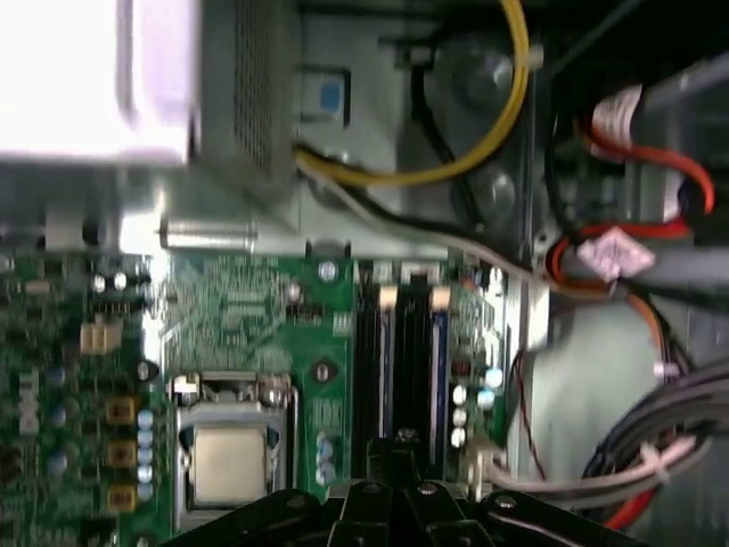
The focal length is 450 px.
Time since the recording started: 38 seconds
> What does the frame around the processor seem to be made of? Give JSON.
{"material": "metal"}
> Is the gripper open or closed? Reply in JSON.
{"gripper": "closed"}
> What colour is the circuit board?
The circuit board is green.
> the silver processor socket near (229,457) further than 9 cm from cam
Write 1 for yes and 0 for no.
1
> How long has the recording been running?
The recording has been running for 38 seconds.
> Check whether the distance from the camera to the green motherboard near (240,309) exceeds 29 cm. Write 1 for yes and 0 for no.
0
